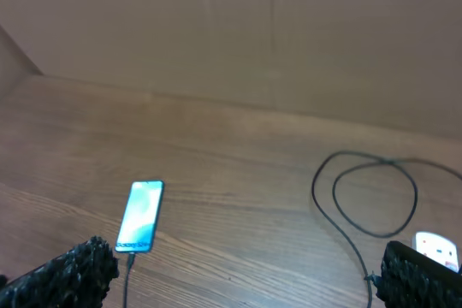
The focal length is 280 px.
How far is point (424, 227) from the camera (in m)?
0.51
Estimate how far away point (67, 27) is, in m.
0.73
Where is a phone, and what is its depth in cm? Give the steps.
Pixel: (138, 227)
Opposite edges: (132, 252), (147, 180)
Size in the image = √((147 − 132)² + (252 − 180)²) = 74 px
True size ≈ 15.8 cm
Distance from the camera = focal length × true size / size in the image = 280 × 15.8 / 74 = 59.8 cm
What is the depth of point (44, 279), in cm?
6.4
